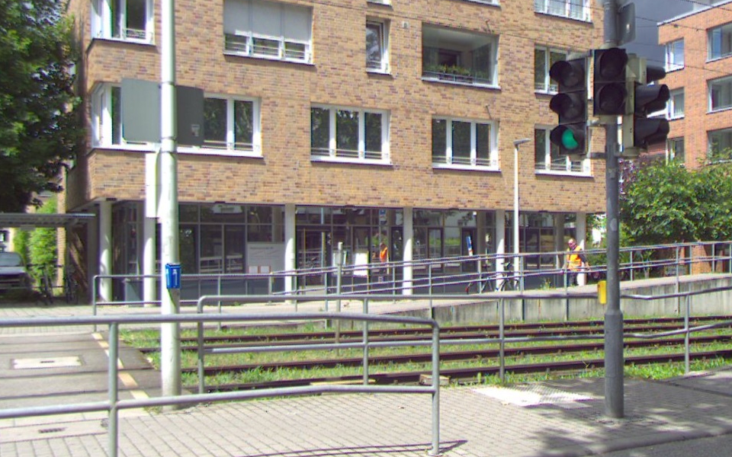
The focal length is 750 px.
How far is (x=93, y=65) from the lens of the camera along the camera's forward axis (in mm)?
19856

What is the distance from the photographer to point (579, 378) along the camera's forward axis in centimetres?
807

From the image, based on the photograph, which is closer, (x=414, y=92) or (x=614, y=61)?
(x=614, y=61)

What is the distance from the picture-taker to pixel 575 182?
27.3 m

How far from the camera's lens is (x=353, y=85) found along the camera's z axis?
23.2 metres

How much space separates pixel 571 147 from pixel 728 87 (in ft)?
135

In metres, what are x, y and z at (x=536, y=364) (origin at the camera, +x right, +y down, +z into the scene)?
(2.23, 1.71, 9.68)

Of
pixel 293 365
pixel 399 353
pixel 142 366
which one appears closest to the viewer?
pixel 142 366

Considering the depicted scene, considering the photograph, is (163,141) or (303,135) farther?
(303,135)

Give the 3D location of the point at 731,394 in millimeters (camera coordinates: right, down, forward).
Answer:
(3602, 1573, 7218)

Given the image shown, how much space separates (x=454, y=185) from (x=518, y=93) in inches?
167

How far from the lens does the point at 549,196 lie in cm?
2673

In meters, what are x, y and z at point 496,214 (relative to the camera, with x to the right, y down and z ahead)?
(4.56, -0.48, 26.04)

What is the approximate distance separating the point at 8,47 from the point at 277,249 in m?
8.87

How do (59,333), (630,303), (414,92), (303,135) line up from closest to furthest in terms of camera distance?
(59,333)
(630,303)
(303,135)
(414,92)

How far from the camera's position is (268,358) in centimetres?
959

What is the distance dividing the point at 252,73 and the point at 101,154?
4.75 meters

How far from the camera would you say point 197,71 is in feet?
69.0

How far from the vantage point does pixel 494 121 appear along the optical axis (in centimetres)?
2580

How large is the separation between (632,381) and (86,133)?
58.2 ft

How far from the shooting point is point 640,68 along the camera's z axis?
6514 millimetres

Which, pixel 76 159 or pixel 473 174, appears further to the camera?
pixel 473 174

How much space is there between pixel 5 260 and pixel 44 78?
591 cm
